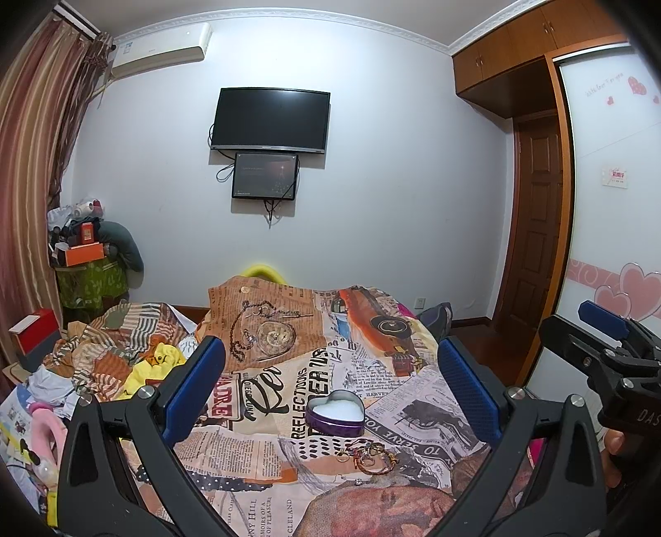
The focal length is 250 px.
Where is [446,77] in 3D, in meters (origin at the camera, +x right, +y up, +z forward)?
(0.968, 1.589, 1.528)

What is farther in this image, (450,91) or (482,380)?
(450,91)

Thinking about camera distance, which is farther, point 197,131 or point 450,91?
point 450,91

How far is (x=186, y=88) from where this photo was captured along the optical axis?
1224mm

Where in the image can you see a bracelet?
(366, 450)

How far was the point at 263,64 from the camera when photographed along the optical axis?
4.248ft

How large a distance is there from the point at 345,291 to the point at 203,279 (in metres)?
1.04

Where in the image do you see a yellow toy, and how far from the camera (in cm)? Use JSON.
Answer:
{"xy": [152, 363], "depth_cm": 53.5}

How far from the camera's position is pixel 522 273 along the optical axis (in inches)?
67.55

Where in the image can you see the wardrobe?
[611, 231]

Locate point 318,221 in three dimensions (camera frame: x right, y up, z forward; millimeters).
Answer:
(-81, 290, 1639)

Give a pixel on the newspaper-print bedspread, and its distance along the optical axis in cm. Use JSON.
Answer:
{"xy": [396, 417], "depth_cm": 38.6}

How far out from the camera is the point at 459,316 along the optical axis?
82.46 inches

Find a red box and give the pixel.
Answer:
[35, 335]

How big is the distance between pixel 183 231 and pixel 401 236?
1514 millimetres

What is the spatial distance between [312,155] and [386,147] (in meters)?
0.53

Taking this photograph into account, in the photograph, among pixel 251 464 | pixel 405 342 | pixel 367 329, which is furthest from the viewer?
pixel 367 329

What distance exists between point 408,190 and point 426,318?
92.5 cm

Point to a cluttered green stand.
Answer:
[89,276]

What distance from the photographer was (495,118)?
1.70 meters

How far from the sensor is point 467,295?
204.9 cm

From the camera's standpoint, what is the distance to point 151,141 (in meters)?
1.26

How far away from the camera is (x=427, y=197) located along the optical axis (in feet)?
5.71
